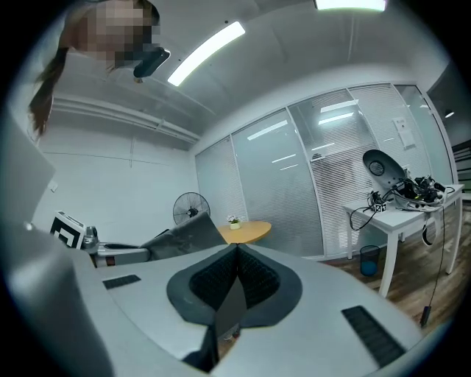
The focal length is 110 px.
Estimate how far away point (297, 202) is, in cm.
141.9
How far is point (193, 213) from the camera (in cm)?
200.1
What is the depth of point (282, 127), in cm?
150.5
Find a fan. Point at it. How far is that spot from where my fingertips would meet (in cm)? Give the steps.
Where the fingertips would meet: at (231, 241), depth ≈ 10.7 cm
Fan: at (190, 203), depth ≈ 206.2 cm
Ahead = object depth - fingertip depth = 206.2 - 10.7 = 195.5 cm
Right of the fingertips ≈ -93.6 cm
Down from the fingertips ≈ 21.9 cm
Distance = sqrt(ahead^2 + right^2 + down^2) = sqrt(195.5^2 + (-93.6)^2 + 21.9^2) = 217.9 cm
